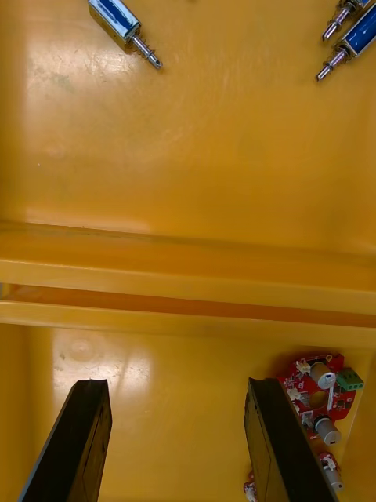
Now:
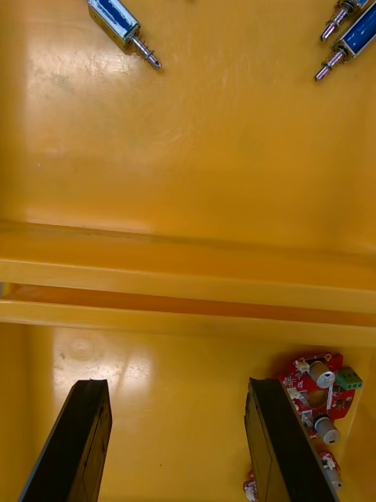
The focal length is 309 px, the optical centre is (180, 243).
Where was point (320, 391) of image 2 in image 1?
[321, 392]
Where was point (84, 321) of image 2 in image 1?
[84, 322]
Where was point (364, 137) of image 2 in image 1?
[366, 137]
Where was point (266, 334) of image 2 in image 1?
[267, 335]
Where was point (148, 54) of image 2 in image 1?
[149, 53]
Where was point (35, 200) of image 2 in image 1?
[35, 200]
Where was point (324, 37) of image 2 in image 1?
[326, 36]
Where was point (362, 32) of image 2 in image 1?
[364, 32]
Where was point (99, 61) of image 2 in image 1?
[100, 60]
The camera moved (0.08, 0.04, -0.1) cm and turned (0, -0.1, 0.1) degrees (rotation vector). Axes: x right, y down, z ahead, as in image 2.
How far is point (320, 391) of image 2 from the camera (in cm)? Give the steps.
Same point in image 1: (321, 392)
Lens distortion: small
Corrected for the turn = (321, 392) rotated by (0, 0.1, -0.1) degrees = (322, 392)
Disparity in x = 322 - 320 = 2 px, too small to triangulate
Depth: about 27.1 cm
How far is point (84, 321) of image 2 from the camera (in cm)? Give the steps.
Same point in image 1: (84, 322)
Lens distortion: small
Corrected for the turn = (84, 322) rotated by (0, 0.1, -0.1) degrees = (85, 322)
Disparity in x = 85 - 84 = 1 px, too small to triangulate
Depth: about 18.6 cm
